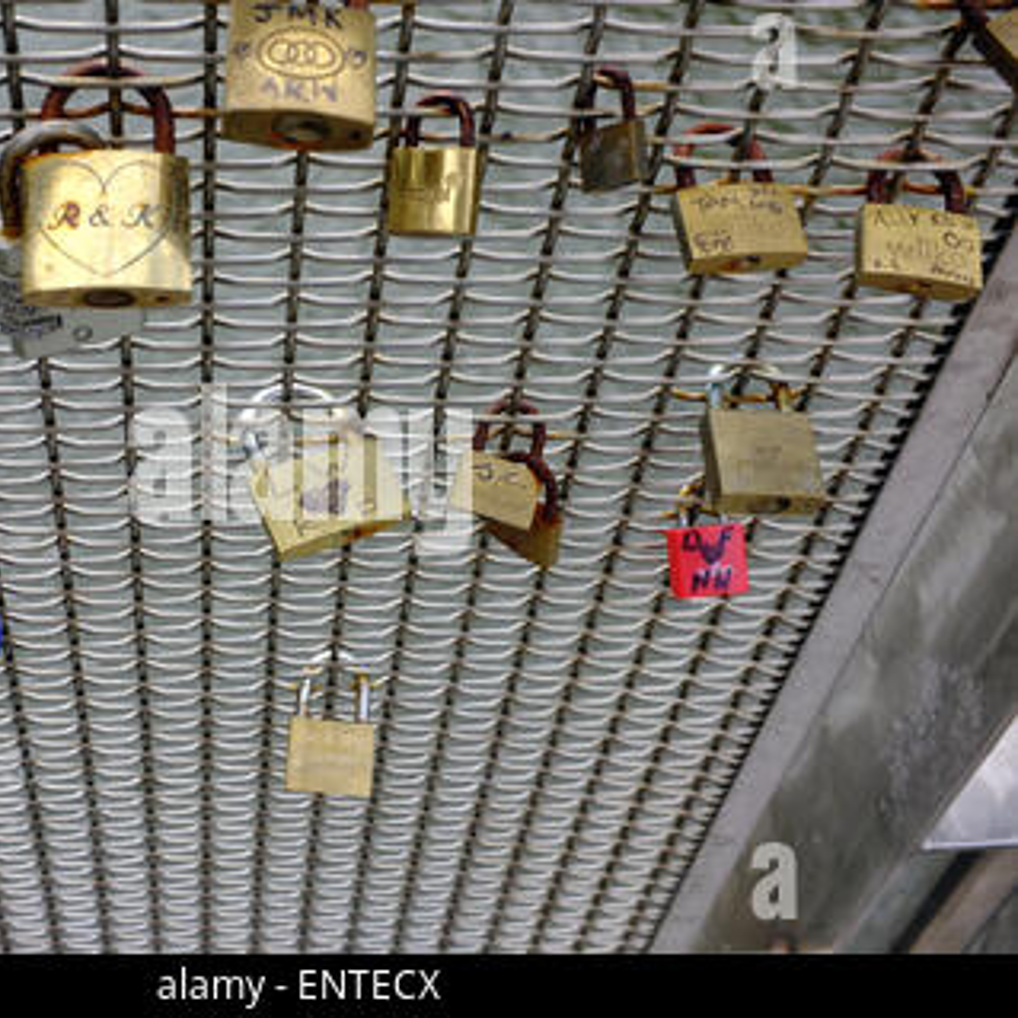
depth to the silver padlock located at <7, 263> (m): 0.46
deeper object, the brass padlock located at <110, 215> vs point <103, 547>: point <103, 547>
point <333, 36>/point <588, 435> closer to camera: point <333, 36>
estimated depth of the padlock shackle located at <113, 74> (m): 0.47
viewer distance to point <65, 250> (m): 0.44
